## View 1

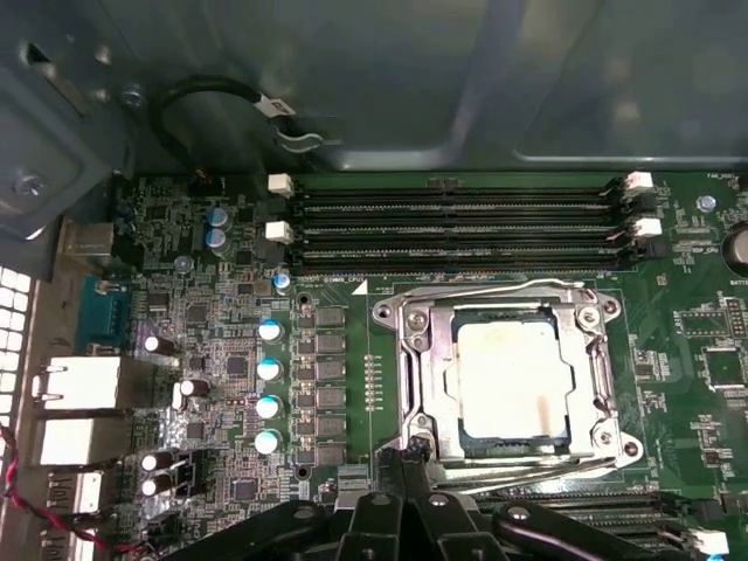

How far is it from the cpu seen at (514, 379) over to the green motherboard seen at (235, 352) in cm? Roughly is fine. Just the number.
11
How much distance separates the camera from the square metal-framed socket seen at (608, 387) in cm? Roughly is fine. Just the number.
18
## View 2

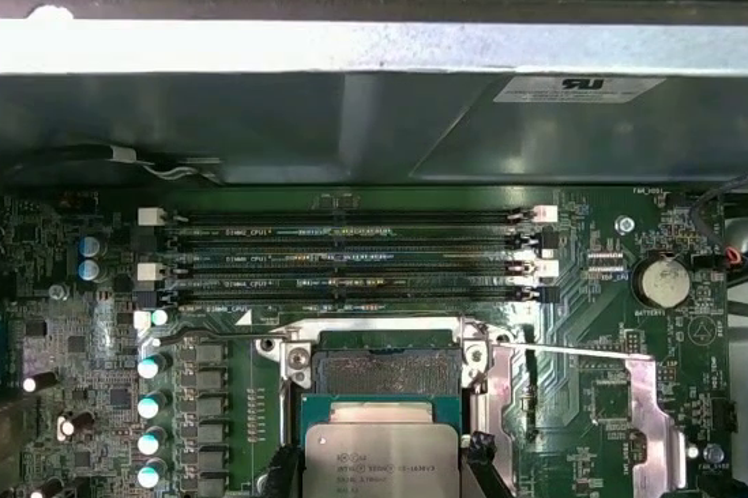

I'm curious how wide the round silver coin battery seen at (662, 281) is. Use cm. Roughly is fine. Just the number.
2
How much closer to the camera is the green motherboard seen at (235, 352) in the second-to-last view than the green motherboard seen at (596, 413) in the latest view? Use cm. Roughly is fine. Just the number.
4
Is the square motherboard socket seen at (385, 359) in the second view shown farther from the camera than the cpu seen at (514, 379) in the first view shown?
yes
